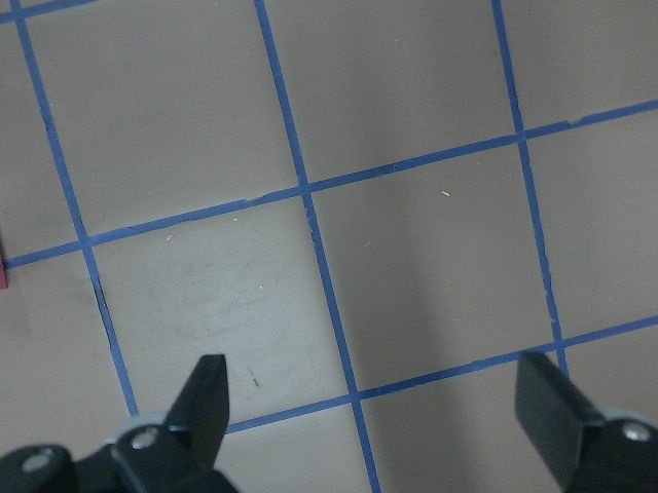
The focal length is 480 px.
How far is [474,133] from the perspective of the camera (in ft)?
1.682

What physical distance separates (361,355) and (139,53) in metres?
0.393

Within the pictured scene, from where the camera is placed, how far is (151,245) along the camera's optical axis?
50.8cm

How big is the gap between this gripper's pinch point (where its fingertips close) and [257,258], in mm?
370

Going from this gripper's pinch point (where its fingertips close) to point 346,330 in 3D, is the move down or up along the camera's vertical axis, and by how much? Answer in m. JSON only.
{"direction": "down", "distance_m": 0.055}

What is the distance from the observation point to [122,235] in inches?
19.91

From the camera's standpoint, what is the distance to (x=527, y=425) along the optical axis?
0.135 m

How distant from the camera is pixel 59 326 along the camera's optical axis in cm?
51.2

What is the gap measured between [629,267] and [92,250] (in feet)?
1.927

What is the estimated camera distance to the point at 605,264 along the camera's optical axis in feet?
1.758

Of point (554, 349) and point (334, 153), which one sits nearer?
point (334, 153)

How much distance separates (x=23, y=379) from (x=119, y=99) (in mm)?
318

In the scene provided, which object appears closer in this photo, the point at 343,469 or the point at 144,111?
the point at 144,111

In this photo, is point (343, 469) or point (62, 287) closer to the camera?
point (62, 287)

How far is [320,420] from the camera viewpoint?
0.538 meters

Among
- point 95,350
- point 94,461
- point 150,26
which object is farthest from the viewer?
point 95,350

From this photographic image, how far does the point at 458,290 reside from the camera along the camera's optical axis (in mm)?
530

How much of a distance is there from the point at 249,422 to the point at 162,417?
457mm

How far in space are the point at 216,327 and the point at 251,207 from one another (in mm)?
135

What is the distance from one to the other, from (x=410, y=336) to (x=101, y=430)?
1.168 feet

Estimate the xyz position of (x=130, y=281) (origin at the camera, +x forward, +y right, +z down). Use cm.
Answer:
(51.1, -22.0, 4.0)

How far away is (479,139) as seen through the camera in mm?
514

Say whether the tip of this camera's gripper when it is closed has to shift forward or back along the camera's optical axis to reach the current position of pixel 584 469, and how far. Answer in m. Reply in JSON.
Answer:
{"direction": "back", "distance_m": 0.077}

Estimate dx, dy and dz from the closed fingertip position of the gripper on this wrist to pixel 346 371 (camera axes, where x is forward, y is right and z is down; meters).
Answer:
(0.375, -0.001, 0.102)

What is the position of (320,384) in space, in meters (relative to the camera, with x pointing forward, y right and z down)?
(0.534, -0.019, 0.156)

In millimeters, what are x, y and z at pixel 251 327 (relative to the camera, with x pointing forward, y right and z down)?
(523, -93, 90)

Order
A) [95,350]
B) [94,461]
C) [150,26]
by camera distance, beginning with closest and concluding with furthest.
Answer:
[94,461] < [150,26] < [95,350]
